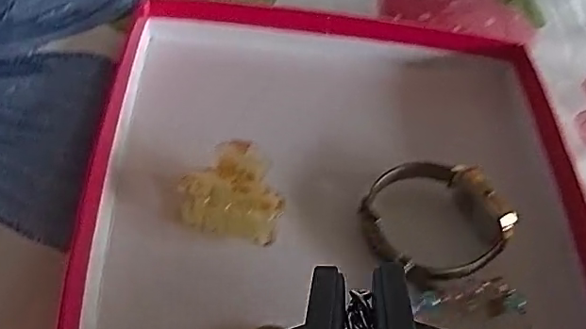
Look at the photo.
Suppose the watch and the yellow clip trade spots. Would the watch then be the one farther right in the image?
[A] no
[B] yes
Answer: A
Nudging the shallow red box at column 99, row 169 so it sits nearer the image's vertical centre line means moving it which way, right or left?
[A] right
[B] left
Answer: A
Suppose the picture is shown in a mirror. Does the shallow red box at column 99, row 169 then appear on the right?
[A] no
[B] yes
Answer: B
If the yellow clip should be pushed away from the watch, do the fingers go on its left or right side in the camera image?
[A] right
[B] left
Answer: A
